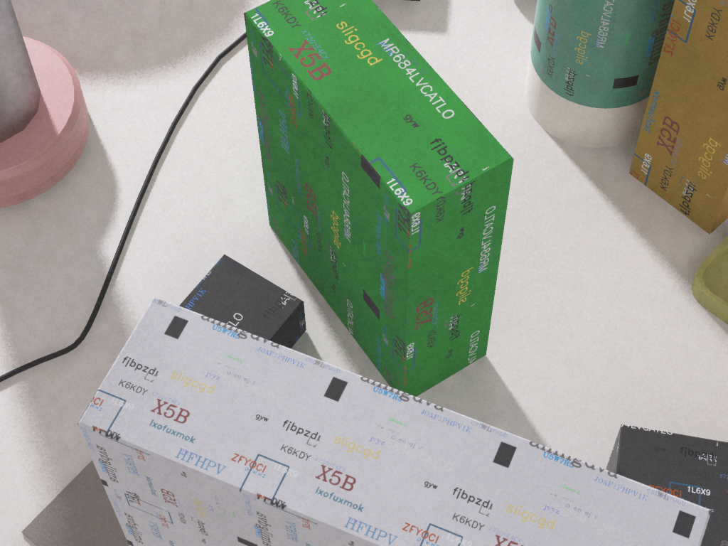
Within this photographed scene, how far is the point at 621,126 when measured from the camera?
33.69 inches

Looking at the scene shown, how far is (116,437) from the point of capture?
42.7cm

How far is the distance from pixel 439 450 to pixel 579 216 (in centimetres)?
44.3

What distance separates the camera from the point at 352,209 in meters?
0.681

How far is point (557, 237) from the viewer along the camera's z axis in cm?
83.5

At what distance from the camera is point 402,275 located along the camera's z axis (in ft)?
2.181

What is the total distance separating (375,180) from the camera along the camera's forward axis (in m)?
0.632

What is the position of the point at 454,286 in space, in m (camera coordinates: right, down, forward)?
(0.046, 0.007, 0.696)

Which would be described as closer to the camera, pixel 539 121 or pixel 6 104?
pixel 6 104

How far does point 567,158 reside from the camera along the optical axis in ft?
2.845

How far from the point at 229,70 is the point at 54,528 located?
13.11 inches

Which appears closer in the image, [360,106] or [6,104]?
[360,106]

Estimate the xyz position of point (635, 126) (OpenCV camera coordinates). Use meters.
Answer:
(0.173, -0.093, 0.863)

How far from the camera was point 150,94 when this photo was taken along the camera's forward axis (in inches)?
35.35

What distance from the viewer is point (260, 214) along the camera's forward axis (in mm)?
846

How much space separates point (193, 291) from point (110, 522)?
137 millimetres

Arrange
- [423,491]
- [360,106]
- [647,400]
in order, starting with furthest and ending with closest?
[647,400] → [360,106] → [423,491]

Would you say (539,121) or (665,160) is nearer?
(665,160)

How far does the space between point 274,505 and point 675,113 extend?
45.6cm

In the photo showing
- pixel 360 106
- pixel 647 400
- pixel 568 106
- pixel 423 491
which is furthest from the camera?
pixel 568 106

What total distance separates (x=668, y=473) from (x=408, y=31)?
38.2 cm

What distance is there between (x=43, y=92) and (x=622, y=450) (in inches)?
16.72

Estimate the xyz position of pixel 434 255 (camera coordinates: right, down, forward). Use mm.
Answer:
(34, -8, 657)
